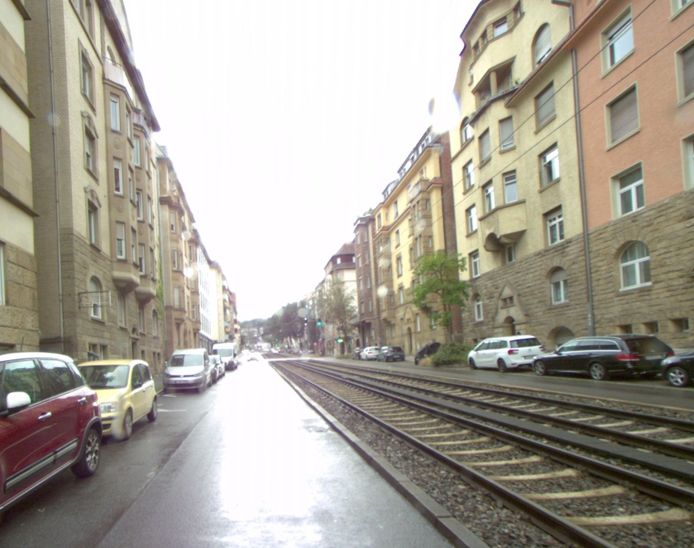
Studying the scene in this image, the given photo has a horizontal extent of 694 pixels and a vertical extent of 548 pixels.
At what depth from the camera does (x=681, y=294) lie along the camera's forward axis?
63.5 ft

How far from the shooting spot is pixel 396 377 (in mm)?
21668

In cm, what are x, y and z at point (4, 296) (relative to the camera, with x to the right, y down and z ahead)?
(-934, 47, 1016)

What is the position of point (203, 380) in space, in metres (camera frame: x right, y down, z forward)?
(-5.83, 4.22, 16.07)

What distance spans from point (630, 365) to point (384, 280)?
124 feet

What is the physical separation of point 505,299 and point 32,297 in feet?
88.4

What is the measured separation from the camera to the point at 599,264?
23287 millimetres

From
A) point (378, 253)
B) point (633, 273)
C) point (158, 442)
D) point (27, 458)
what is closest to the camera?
point (27, 458)

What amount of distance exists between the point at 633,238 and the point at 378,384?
12.3 m

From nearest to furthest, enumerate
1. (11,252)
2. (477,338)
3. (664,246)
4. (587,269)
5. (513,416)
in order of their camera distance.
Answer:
(513,416)
(11,252)
(664,246)
(587,269)
(477,338)

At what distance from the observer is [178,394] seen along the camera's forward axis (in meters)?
16.1

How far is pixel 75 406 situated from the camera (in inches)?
181

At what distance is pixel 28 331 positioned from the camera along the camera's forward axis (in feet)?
36.1

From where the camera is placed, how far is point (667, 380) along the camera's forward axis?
13889 millimetres

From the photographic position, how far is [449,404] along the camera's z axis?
12.2m

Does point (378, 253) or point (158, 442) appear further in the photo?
point (378, 253)

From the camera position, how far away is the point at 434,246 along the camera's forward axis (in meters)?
41.3

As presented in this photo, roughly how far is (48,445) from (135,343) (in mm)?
20718

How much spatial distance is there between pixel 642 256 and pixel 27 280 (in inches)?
957

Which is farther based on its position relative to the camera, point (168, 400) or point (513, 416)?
point (168, 400)

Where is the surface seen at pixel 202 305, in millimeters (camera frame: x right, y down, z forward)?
(-18693, 3846, 52667)

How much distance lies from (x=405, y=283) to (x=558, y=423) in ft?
129
